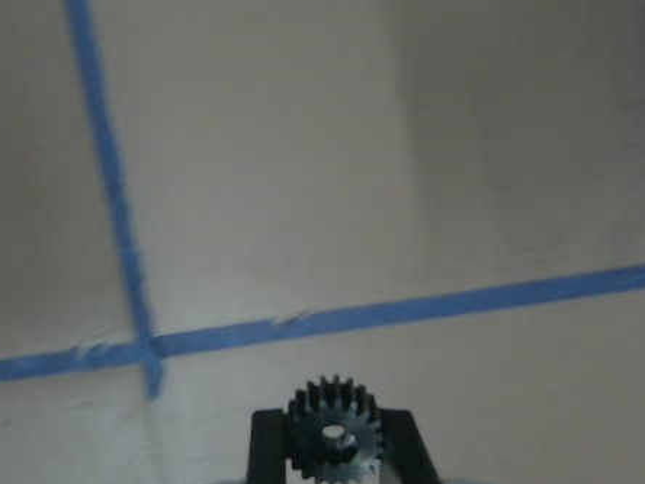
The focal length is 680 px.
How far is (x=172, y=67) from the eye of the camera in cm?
26.8

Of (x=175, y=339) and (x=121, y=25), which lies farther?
(x=175, y=339)

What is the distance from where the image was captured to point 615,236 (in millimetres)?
278

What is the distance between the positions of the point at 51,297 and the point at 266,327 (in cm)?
9.3

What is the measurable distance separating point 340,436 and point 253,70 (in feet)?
0.539

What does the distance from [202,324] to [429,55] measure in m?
0.144

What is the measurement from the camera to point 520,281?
0.924ft

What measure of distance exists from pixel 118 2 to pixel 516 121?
16.6cm

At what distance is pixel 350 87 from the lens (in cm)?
26.9

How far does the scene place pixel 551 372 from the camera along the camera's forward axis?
11.33 inches

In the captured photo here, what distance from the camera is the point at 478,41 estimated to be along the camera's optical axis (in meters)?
0.266

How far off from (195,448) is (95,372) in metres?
0.054

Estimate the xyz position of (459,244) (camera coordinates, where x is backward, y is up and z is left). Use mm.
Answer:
(-279, -1, -56)

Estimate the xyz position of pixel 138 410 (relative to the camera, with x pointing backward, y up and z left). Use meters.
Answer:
(-0.292, -0.073, 0.079)

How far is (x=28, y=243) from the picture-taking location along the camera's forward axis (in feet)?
0.919

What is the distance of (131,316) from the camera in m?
0.285

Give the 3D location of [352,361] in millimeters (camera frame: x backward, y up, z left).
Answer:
(-287, -50, -12)

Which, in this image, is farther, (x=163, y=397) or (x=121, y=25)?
(x=163, y=397)

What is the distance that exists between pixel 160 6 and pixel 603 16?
17.4cm

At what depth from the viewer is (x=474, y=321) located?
0.285 m
